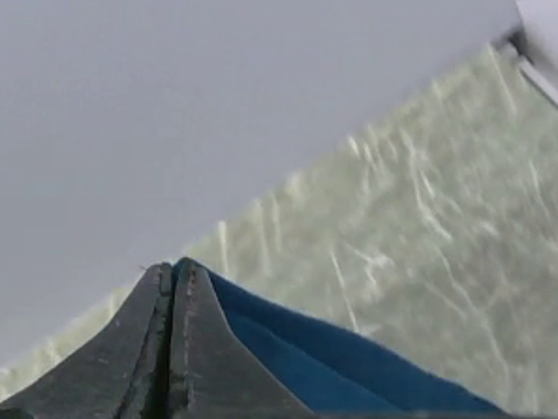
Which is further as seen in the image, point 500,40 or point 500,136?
point 500,40

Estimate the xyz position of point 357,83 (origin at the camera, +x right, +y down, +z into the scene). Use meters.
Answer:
(0.075, -0.122, 0.722)

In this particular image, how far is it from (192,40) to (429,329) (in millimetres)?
315

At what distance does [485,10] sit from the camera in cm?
71.7

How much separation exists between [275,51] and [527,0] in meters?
0.241

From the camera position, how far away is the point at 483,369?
0.609m

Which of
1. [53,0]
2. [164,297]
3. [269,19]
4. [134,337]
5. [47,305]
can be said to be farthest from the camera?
[47,305]

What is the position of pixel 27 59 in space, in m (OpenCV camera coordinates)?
(-0.198, -0.119, 0.563)

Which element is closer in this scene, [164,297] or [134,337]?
[134,337]

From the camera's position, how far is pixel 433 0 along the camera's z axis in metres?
0.683

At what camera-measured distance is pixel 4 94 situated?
1.897 ft

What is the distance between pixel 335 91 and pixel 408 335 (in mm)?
239

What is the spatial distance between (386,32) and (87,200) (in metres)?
0.321

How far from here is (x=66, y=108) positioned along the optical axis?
2.006ft

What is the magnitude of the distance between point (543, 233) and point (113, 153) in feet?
1.244

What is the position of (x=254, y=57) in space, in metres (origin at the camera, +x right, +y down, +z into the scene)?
(-0.022, -0.134, 0.650)

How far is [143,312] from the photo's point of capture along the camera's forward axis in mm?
114

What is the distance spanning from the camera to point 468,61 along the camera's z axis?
748 mm

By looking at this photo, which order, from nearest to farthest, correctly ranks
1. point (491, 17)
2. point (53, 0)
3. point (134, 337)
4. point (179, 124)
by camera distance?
1. point (134, 337)
2. point (53, 0)
3. point (179, 124)
4. point (491, 17)

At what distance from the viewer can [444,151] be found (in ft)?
2.343

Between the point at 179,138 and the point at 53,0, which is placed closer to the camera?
the point at 53,0

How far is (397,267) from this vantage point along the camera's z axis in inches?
26.78

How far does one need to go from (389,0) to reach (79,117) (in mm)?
292
